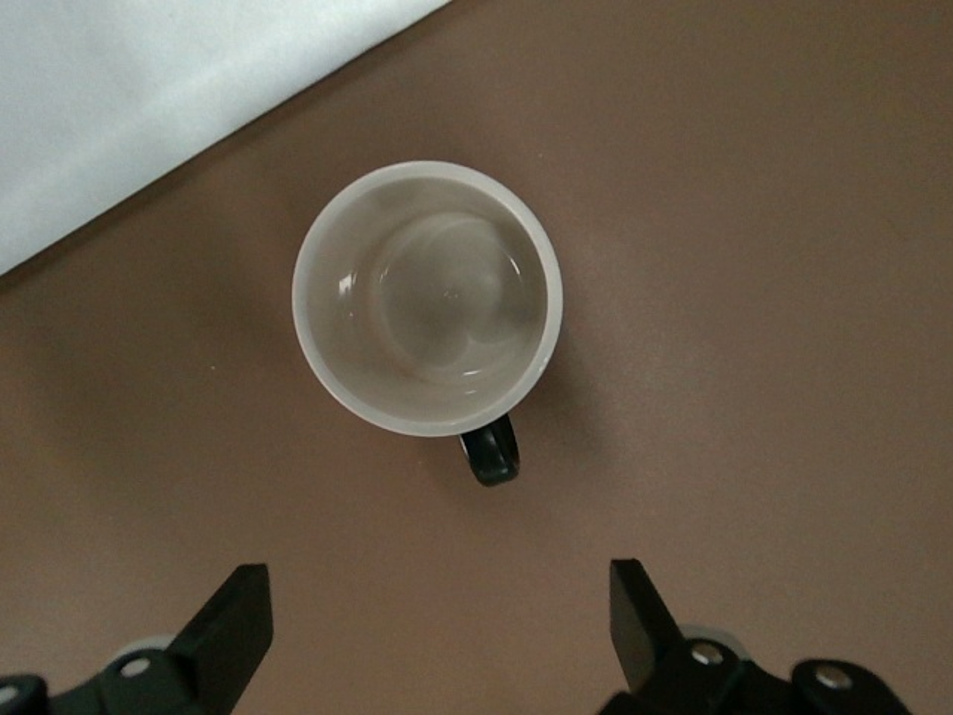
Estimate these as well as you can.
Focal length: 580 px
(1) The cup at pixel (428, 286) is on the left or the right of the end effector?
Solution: I'm going with left.
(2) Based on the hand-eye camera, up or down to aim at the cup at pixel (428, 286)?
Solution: Up from the camera's view.
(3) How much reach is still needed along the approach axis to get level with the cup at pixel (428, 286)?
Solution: Still 13.5 centimetres.
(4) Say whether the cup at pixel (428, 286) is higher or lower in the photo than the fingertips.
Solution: The cup at pixel (428, 286) is higher in the photo.
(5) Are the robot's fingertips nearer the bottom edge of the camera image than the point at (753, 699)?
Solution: No.
